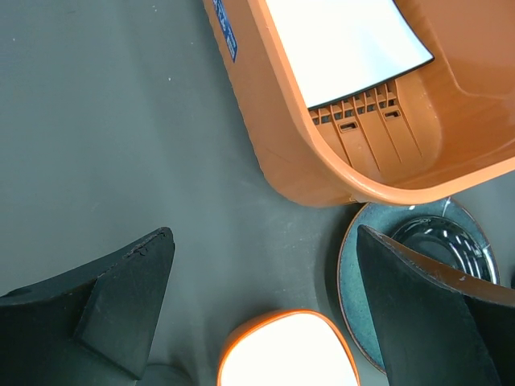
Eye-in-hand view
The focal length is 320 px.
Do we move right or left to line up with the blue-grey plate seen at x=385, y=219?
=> right
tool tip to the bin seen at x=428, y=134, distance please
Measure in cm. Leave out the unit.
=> 32.3
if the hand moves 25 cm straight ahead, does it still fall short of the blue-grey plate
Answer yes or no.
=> no
